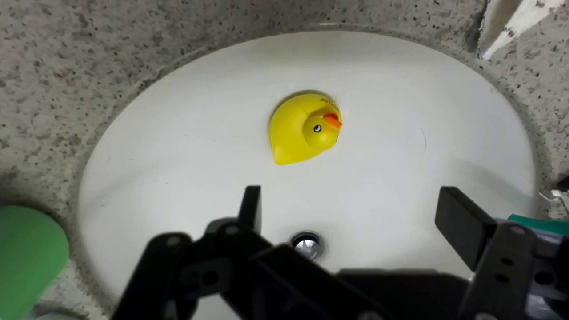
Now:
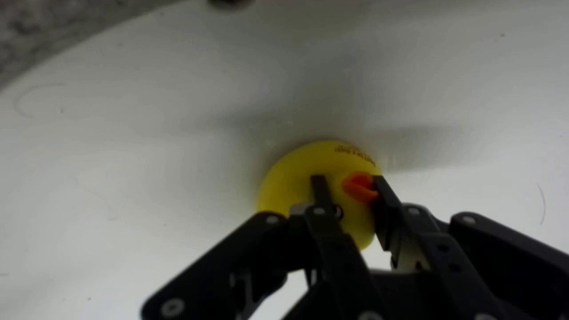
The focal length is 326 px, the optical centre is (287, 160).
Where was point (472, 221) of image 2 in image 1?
on the gripper
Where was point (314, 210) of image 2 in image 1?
on the gripper
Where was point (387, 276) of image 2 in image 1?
on the gripper
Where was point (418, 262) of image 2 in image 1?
on the gripper
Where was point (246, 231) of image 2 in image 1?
on the gripper
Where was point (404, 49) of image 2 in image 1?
[351, 53]
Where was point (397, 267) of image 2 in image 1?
on the gripper
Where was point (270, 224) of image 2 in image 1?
on the gripper
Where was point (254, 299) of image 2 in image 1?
on the gripper
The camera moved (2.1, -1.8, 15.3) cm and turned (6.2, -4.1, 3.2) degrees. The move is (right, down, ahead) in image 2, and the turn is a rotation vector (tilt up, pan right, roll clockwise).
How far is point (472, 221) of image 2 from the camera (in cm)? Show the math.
In image 1: it moves with the camera, so can't triangulate
Estimated depth ≈ 11.8 cm
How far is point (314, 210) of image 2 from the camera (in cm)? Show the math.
In image 1: it moves with the camera, so can't triangulate
Estimated depth ≈ 12.7 cm
